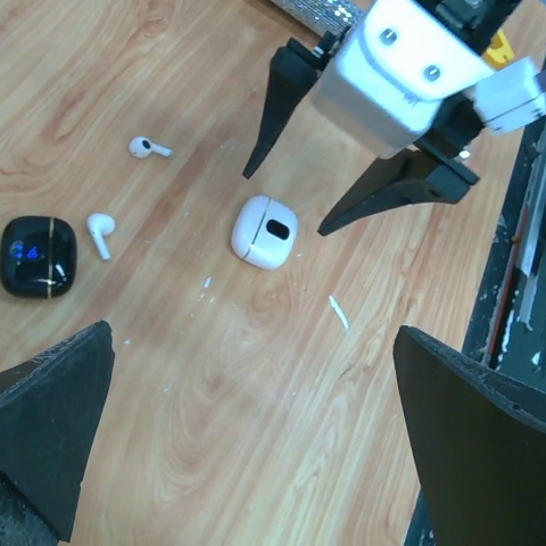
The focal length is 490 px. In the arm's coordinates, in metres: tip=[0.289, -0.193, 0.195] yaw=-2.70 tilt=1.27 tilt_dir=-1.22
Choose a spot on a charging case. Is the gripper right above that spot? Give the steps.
Charging case: pixel (267, 224)
Spot straight below the gripper: (165, 403)
Offset right in the image ≈ 0.061 m
Offset up in the image ≈ 0.127 m
Image right, in the arm's axes = (cos(yaw), sin(yaw)) = (cos(-2.70), sin(-2.70)) = (-0.904, -0.427)
Image up, in the arm's axes = (-sin(yaw), cos(yaw)) = (0.427, -0.904)
Move = offset right × image right + offset up × image up = 0.061 × (-0.904, -0.427) + 0.127 × (0.427, -0.904) = (-0.001, -0.141) m
Goal = tip + move = (0.289, -0.193) + (-0.001, -0.141) = (0.288, -0.334) m
Length of the move = √((-0.001)² + (-0.141)²) = 0.141 m
Lined up (within 0.02 m)? 0.141 ≥ 0.02, so no
